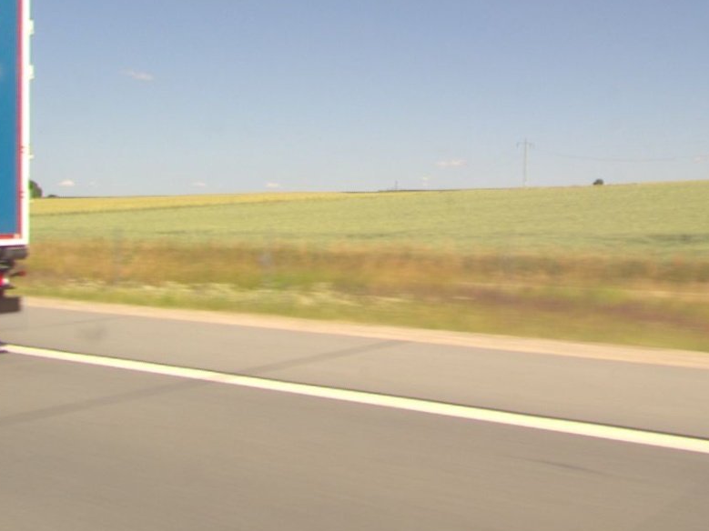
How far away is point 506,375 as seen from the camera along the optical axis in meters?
8.11

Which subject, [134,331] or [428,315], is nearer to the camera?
[134,331]

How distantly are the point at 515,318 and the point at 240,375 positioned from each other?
459 centimetres

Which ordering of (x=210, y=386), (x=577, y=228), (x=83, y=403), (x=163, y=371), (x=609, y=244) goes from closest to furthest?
(x=83, y=403), (x=210, y=386), (x=163, y=371), (x=609, y=244), (x=577, y=228)

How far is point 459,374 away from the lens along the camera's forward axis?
8.29m

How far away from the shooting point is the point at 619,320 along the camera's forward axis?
11936 mm

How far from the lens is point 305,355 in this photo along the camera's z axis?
9.68m

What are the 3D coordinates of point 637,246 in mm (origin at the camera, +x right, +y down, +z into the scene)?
(9595, -560, 29310)

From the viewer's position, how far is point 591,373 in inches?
315

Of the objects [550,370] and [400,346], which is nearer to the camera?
[550,370]

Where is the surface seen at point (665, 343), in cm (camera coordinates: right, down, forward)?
(375, 93, 1042)

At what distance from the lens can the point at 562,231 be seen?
38.1 metres

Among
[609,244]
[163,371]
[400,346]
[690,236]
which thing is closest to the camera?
[163,371]

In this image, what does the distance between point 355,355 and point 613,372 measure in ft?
9.17

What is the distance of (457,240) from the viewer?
1451 inches

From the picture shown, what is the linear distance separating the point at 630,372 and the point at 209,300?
10217mm

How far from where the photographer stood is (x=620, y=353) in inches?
355

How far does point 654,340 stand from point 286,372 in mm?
4579

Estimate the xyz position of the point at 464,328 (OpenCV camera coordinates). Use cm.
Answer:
(149, 81, 1200)

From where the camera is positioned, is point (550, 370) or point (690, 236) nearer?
point (550, 370)

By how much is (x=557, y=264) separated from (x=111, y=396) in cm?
2107

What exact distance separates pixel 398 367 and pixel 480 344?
5.58 ft

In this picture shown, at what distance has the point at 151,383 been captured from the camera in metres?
8.51
